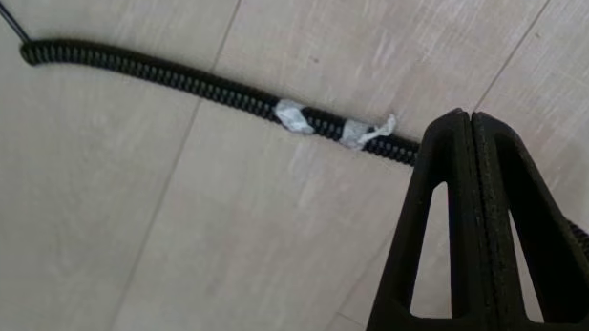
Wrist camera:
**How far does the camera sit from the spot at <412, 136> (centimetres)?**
about 49.7cm

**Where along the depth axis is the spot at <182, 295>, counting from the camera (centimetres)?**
about 66.7cm

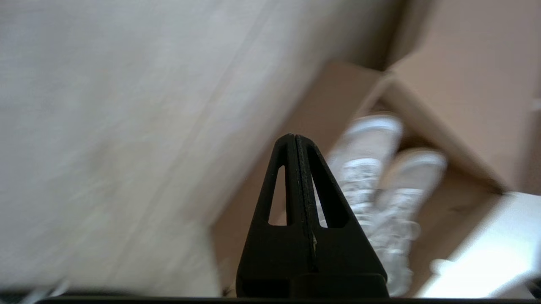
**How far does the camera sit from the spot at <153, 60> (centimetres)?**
about 29.9cm

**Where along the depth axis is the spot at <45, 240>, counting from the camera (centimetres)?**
about 33.9cm

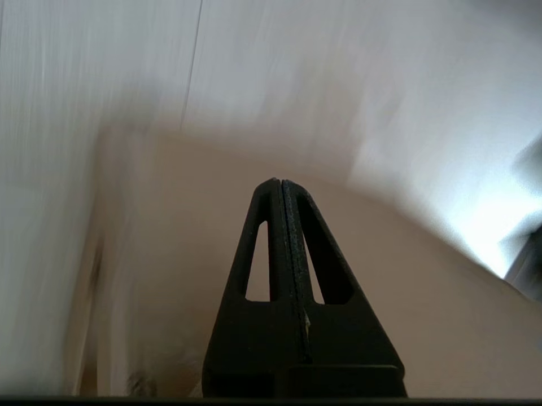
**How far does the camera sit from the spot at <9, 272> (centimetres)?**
about 40.8cm

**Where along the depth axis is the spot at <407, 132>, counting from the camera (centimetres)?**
about 66.2cm

